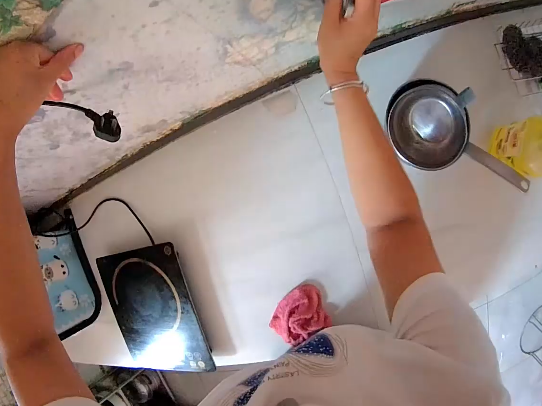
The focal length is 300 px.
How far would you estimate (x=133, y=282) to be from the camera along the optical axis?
68.3 centimetres

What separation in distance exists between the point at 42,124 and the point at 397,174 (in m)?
0.486

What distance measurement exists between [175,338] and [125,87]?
23.83 inches

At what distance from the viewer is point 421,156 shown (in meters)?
0.455

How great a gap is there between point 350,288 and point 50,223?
0.914 metres

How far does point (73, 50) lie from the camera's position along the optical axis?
0.694 ft

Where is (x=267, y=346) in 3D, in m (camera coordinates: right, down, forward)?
(0.000, 0.353, 0.666)

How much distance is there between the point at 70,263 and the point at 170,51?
0.751 meters

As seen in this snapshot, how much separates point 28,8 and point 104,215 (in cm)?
74.0

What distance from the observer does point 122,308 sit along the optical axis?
2.337ft

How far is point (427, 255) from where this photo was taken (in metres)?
0.303

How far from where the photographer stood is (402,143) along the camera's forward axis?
0.457m

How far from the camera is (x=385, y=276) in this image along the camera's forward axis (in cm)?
31.5

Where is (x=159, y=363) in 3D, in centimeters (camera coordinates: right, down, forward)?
(-30.2, 46.1, 69.8)

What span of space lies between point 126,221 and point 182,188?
25.1cm

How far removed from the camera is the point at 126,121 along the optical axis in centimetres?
45.2

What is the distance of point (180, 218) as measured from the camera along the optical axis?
69.5 centimetres

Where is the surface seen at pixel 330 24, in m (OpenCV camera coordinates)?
(0.076, -0.206, 0.294)
